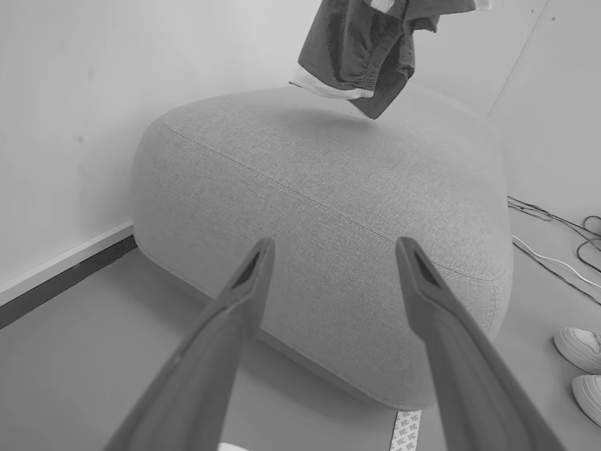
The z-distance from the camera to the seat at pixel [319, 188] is 38 centimeters.
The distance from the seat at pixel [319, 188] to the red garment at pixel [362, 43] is 21 centimeters.
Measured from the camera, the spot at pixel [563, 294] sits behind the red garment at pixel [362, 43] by 41 centimeters.
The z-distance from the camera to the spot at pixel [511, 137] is 124 centimeters.
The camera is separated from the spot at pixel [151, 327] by 53 centimeters.
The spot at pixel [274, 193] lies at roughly 38 centimeters from the camera.
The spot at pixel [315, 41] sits 42 centimeters from the camera.
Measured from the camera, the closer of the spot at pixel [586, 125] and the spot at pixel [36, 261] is the spot at pixel [36, 261].
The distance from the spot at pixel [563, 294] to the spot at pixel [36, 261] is 125 centimeters.
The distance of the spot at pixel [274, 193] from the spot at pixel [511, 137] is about 133 centimeters.
